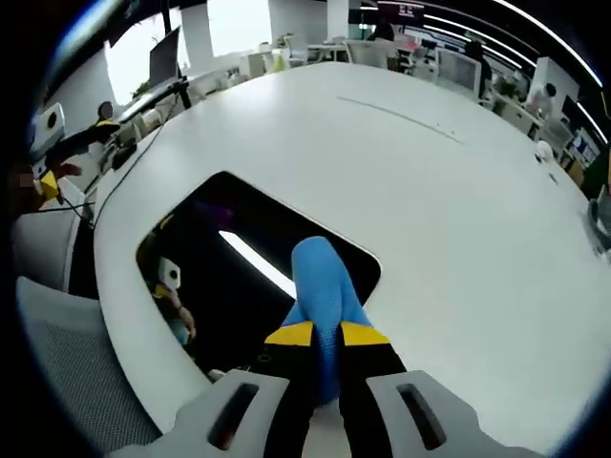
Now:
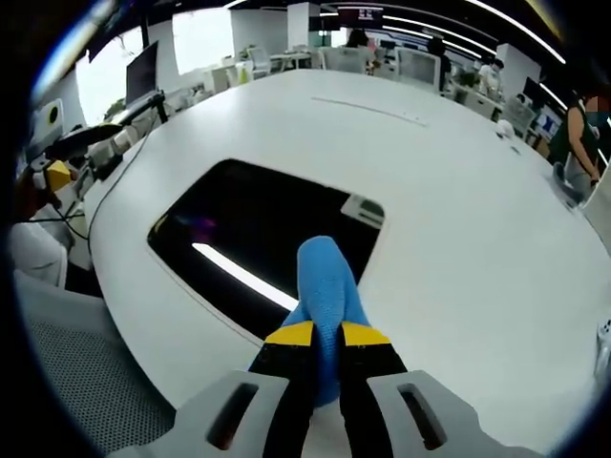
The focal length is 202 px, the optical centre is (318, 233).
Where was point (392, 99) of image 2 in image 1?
[428, 106]
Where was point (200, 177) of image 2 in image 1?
[200, 187]
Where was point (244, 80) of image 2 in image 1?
[280, 67]
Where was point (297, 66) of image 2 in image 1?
[335, 58]
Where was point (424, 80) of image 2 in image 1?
[463, 85]
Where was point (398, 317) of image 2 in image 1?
hidden
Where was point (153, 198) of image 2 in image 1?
[155, 202]
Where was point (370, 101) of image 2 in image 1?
[403, 106]
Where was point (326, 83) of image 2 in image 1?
[359, 80]
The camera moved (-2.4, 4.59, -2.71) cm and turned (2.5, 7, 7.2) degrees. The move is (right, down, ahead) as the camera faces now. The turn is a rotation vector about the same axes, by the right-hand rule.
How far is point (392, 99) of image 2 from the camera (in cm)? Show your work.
Same point in image 1: (428, 106)
Lens distortion: too large to triangulate
Depth ≈ 46.8 cm
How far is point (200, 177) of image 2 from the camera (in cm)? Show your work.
Same point in image 1: (200, 187)
Lens distortion: too large to triangulate
Depth ≈ 23.0 cm
